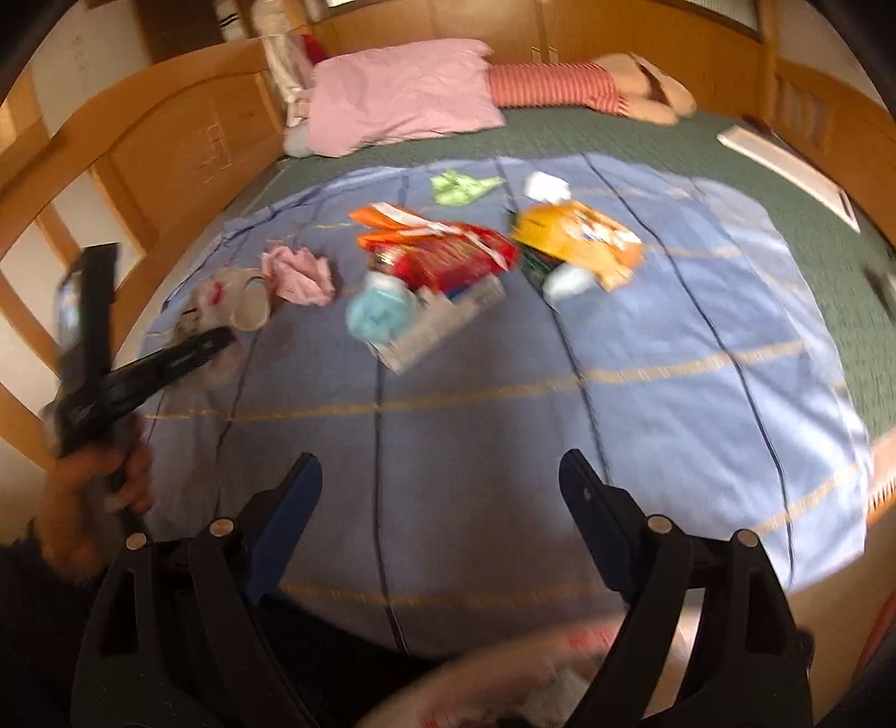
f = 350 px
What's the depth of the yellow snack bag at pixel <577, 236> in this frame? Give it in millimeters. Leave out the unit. 272
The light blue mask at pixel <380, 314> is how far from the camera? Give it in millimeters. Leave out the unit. 285
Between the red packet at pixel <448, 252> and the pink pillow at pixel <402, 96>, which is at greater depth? pink pillow
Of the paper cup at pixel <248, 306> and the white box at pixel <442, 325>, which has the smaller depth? white box
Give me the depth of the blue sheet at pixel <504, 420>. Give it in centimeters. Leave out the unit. 25.9
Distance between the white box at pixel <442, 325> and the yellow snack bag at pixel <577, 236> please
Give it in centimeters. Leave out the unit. 14.7
